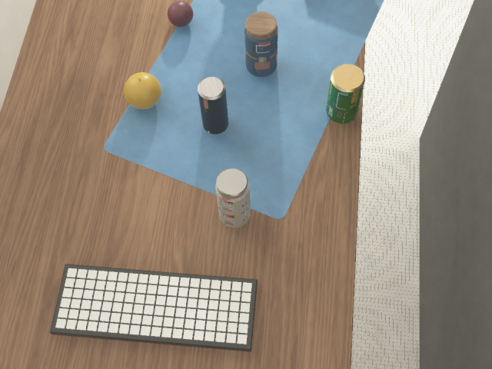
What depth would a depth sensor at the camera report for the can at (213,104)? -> 1.3 meters
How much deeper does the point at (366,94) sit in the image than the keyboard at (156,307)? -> 1.1 meters
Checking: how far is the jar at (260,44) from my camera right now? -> 1.4 meters
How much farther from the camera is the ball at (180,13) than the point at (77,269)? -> 0.2 meters
